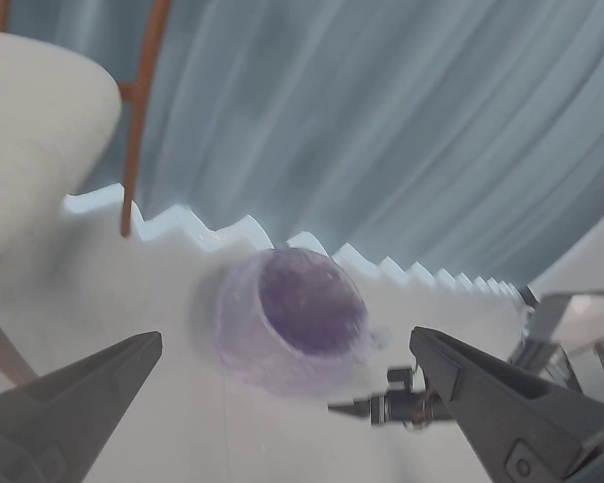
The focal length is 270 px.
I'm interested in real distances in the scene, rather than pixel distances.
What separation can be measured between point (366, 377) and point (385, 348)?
0.137 m

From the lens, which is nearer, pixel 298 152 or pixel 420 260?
pixel 298 152

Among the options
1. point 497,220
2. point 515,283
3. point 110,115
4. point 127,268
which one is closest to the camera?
point 110,115

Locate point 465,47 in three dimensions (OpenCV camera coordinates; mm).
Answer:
(394, -434, 470)

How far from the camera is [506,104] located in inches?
21.63

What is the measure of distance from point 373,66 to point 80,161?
0.559 m

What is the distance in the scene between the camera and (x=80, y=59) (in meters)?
0.218

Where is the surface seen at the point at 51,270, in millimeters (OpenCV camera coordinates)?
(-585, 91, 479)

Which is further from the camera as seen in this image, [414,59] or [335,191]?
[335,191]

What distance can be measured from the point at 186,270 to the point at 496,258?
4.551 feet

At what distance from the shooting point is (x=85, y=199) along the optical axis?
62.6 centimetres

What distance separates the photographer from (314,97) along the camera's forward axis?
51.7 cm

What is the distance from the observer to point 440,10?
0.375 meters

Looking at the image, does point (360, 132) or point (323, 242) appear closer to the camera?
point (360, 132)

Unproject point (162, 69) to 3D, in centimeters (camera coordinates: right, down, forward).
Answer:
(-23.7, -28.9, 36.0)

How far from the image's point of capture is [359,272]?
3.310 ft

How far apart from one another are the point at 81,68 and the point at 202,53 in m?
0.218

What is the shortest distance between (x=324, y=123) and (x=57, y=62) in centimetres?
53.2

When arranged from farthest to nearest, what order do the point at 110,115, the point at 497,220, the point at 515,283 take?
the point at 515,283
the point at 497,220
the point at 110,115

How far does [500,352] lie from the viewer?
1.107 meters

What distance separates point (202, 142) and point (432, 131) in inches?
22.21

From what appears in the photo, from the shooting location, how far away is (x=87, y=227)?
23.46 inches

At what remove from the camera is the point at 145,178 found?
20.56 inches
